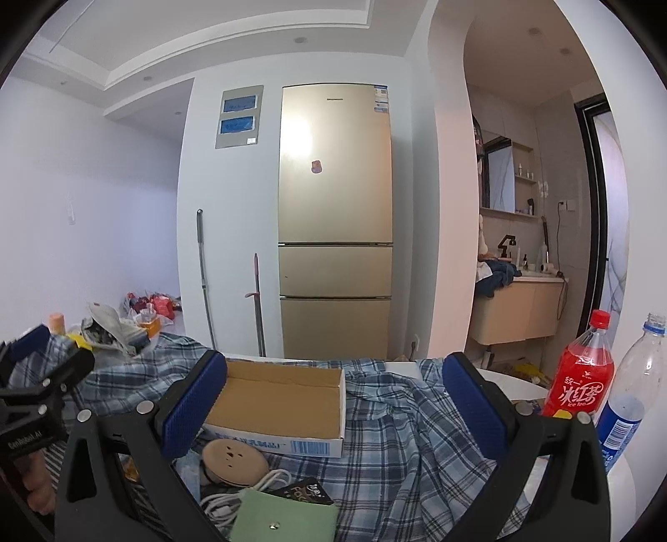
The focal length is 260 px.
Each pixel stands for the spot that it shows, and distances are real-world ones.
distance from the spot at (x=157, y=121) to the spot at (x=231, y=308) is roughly 2.52 m
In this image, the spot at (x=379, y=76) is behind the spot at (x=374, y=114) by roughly 0.41 m.
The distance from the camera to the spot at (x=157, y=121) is 2.10 m.
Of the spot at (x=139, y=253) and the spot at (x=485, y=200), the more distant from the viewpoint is the spot at (x=139, y=253).
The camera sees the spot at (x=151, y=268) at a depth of 2.75 m.
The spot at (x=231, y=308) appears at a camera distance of 1.75 m.
